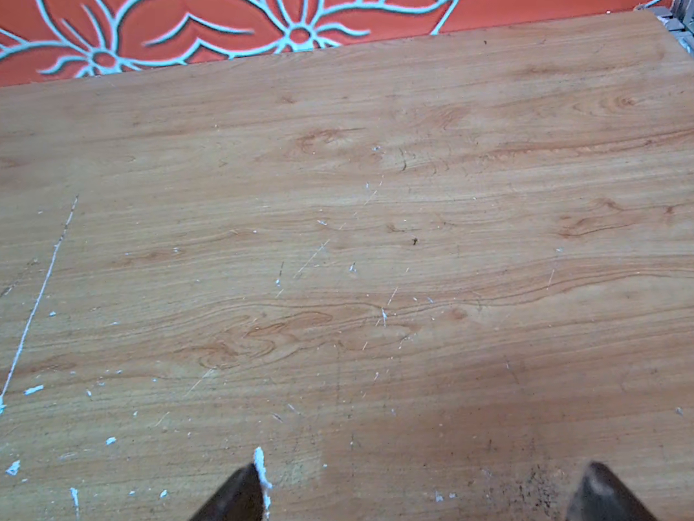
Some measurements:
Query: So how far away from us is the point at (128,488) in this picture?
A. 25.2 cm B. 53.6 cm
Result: A
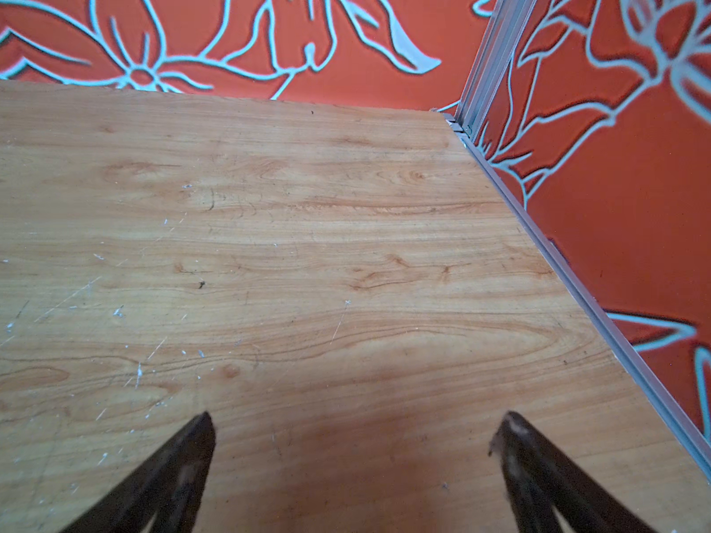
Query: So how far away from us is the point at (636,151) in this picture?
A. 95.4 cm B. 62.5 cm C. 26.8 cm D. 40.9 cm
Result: C
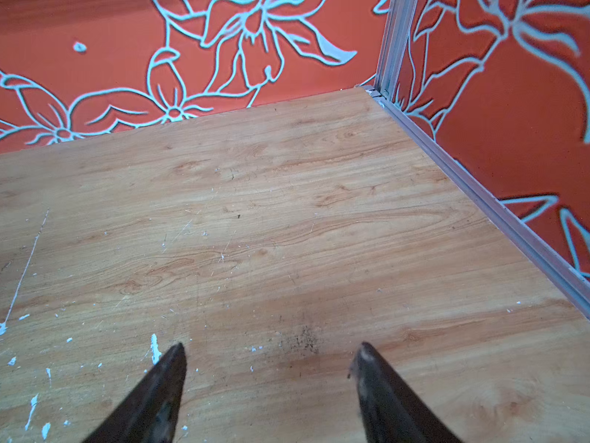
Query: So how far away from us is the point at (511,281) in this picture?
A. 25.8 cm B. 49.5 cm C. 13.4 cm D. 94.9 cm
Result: A
